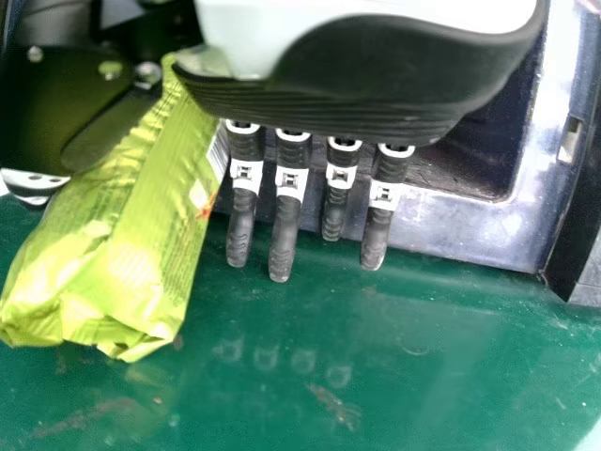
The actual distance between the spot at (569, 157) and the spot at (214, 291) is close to nineteen centimetres.
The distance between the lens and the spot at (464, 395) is ten centimetres.
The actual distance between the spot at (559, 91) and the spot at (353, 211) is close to thirteen centimetres.
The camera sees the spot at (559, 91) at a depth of fifteen centimetres.
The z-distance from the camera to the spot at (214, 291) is fourteen centimetres.
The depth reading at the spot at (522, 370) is eleven centimetres.
